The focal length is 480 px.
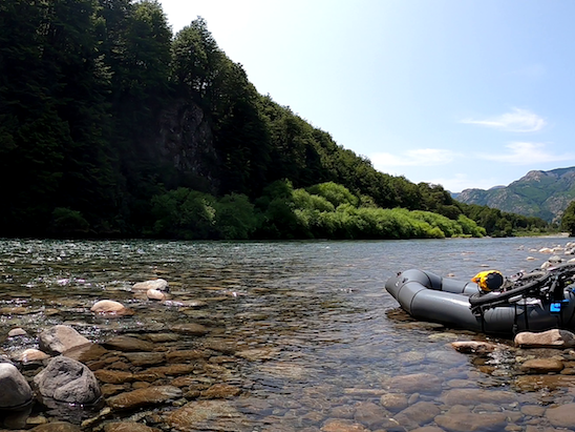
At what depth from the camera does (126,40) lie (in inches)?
2226

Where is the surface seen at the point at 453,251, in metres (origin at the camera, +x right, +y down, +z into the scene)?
(11.51, 2.47, 32.04)

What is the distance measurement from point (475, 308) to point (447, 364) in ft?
5.86

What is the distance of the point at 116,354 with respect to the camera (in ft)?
20.4

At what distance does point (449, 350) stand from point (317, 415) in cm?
295

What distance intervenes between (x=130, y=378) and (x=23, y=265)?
1201 centimetres

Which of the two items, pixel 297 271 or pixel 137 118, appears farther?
pixel 137 118

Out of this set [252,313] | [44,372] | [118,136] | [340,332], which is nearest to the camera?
[44,372]

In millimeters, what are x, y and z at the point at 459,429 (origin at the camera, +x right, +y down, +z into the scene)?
(1496, 1856, 4046)

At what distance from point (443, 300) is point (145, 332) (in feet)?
16.1

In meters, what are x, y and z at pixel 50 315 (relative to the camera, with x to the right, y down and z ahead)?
(-3.88, 1.65, 8.32)

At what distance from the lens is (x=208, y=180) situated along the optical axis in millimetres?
61057

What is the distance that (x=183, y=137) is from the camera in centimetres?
6400

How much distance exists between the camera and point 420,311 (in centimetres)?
844

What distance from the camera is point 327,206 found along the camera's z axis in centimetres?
6450

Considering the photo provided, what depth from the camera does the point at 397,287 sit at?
954cm

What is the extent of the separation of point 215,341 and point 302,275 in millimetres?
8635

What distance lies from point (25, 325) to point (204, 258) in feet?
46.2

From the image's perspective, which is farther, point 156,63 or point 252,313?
point 156,63

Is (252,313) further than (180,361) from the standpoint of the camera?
Yes

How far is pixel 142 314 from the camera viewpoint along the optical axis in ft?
28.7

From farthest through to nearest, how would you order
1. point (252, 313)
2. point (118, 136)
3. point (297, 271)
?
point (118, 136) → point (297, 271) → point (252, 313)

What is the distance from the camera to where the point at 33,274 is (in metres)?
13.4
